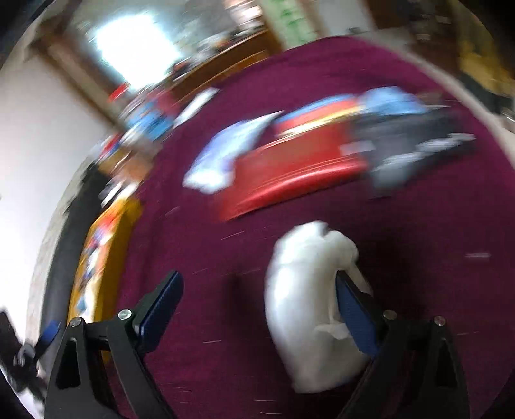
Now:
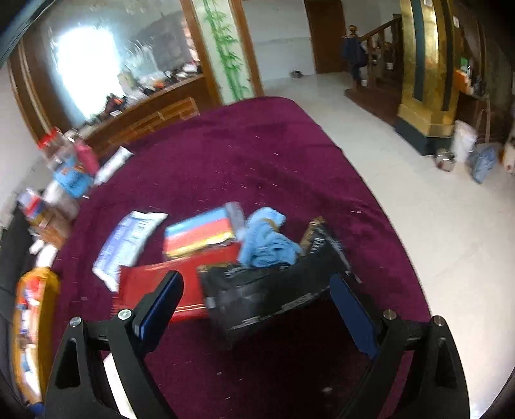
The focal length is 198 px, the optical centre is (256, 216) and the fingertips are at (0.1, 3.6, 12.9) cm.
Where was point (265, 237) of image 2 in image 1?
[396, 96]
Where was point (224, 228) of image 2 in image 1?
[348, 104]
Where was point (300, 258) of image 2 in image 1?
[427, 112]
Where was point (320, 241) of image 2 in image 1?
[436, 106]
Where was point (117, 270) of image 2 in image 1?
[227, 160]
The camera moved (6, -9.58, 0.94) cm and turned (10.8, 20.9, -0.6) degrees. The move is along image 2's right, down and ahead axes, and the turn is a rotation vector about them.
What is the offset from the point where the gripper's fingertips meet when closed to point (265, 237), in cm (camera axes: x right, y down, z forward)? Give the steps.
Same point in image 1: (396, 96)
Lens distortion: too large to triangulate
Depth by eye ≈ 16.5 cm
Right of the camera = (x - centre x) * depth / focal length = (265 - 256) * 16.5 / 198 = 0.8 cm
Down from the camera = (y - centre y) * depth / focal length = (237 - 216) * 16.5 / 198 = 1.8 cm
From the fingertips = (right, down, depth) - fingertips = (0.8, 1.8, 16.5) - (0.1, 3.6, 12.9) = (0.7, -1.8, 3.6) cm
Would closing now pinch that exact spot? no
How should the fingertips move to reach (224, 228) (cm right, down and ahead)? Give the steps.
Same point in image 1: (348, 104)
Lens distortion: too large to triangulate
Depth by eye ≈ 20.7 cm
Right of the camera = (x - centre x) * depth / focal length = (224 - 256) * 20.7 / 198 = -3.3 cm
Down from the camera = (y - centre y) * depth / focal length = (228 - 216) * 20.7 / 198 = 1.3 cm
From the fingertips = (right, down, depth) - fingertips = (-3.3, 1.3, 20.7) - (0.1, 3.6, 12.9) = (-3.4, -2.3, 7.8) cm
Would closing now pinch that exact spot? no
